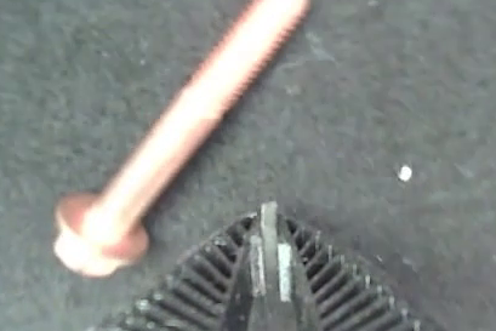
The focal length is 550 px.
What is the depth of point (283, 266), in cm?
12.0
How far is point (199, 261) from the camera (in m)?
0.108
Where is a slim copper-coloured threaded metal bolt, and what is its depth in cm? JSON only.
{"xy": [101, 239], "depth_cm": 13.8}
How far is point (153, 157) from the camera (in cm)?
13.6
